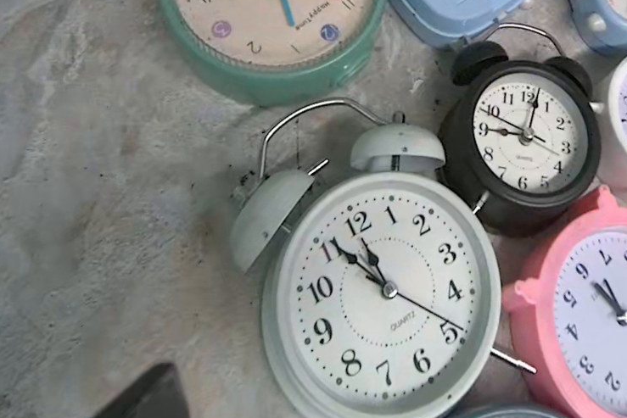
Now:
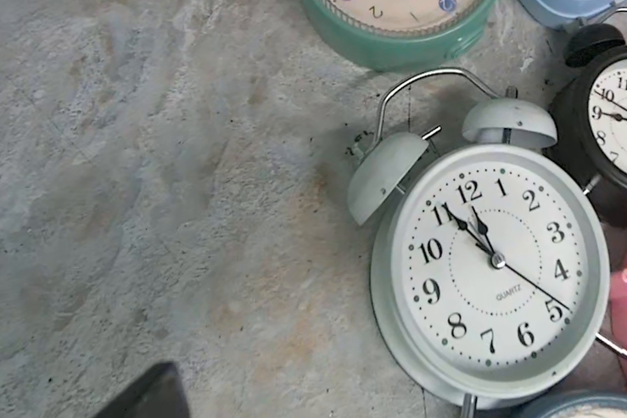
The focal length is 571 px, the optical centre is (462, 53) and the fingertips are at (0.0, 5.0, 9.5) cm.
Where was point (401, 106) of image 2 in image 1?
[289, 141]
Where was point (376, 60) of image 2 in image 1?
[258, 96]
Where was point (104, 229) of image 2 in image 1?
out of view
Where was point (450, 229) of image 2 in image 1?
[339, 264]
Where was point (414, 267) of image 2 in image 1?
[304, 309]
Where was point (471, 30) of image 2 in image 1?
[356, 57]
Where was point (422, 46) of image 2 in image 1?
[306, 78]
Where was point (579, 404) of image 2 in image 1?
out of view
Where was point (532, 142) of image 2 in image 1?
[421, 165]
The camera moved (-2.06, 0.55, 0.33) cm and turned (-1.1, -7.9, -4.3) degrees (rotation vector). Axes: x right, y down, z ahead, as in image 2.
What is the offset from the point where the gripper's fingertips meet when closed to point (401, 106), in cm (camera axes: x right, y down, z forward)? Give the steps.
In image 1: (289, 141)
Lens distortion: small
Corrected for the turn = (289, 141) rotated by (1.1, 7.9, 4.3) degrees = (367, 117)
Disparity in x = 367 − 401 = -34 px
Pixels from centre = 367 − 462 = -95 px
Depth = (focal length × move right − pixels from centre × move ahead) / disparity = (571 × (-2.06) − (-95) × 0.33) / (-34) = (-1176.26 − (-31.35)) / (-34) = -1144.91 / (-34) = 33.7 cm
Right of the camera ≈ -3.6 cm
Down from the camera ≈ 2.9 cm
Offset = (right, down, depth) − fingertips = (-3.6, 2.9, 33.7) − (0.0, 5.0, 9.5) = (-3.6, -2.1, 24.2) cm
Between the fingers? no
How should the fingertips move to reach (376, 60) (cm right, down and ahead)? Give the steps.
In image 1: (258, 96)
Lens distortion: small
Corrected for the turn = (258, 96) rotated by (1.1, 7.9, 4.3) degrees = (341, 72)
Disparity in x = 341 − 376 = -35 px
Pixels from centre = 341 − 462 = -121 px
Depth = (focal length × move right − pixels from centre × move ahead) / disparity = (571 × (-2.06) − (-121) × 0.33) / (-35) = (-1176.26 − (-39.93)) / (-35) = -1136.33 / (-35) = 32.5 cm
Right of the camera = (x − centre x) × depth / focal length = (376 − 462) × 32.5 / 571 = -4.9 cm
Down from the camera = (y − centre y) × depth / focal length = (60 − 53) × 32.5 / 571 = 0.4 cm
Offset = (right, down, depth) − fingertips = (-4.9, 0.4, 32.5) − (0.0, 5.0, 9.5) = (-4.9, -4.6, 23.0) cm
Between the fingers? no
